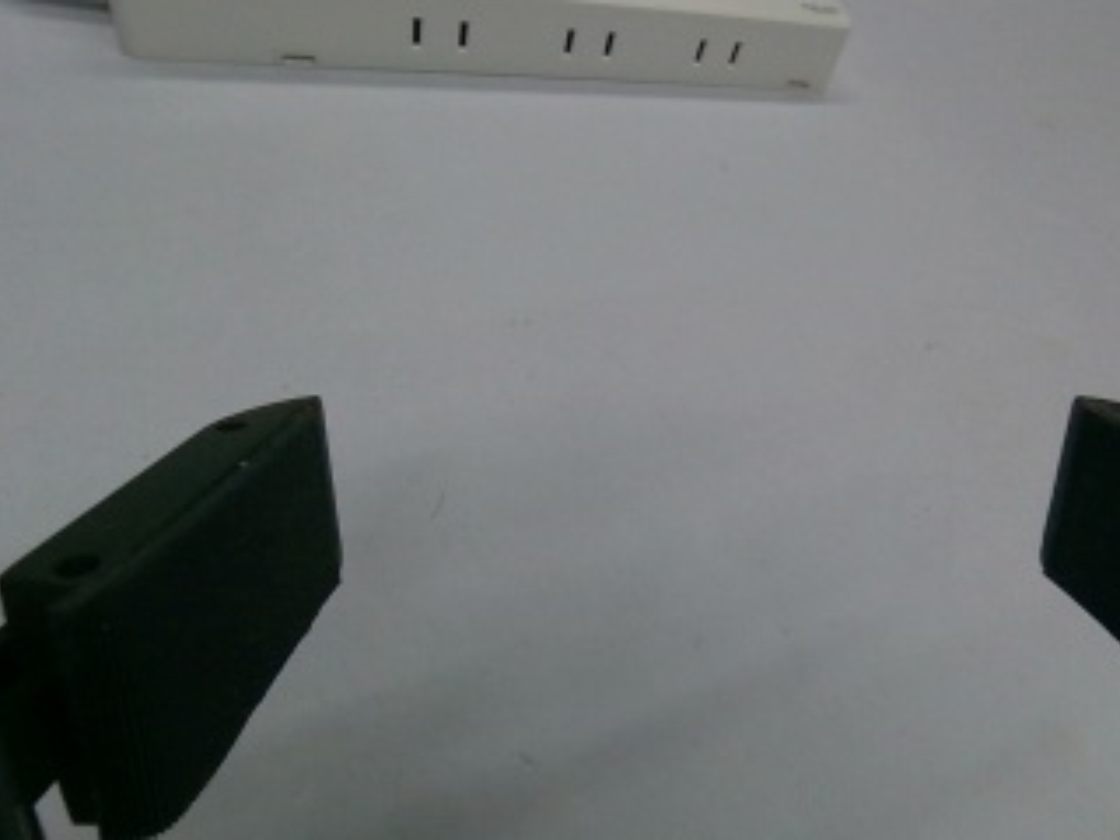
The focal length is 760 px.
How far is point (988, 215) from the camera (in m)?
0.247
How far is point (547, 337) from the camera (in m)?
0.170
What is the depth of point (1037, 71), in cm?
32.6
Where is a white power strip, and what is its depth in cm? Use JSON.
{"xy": [694, 43], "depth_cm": 23.6}
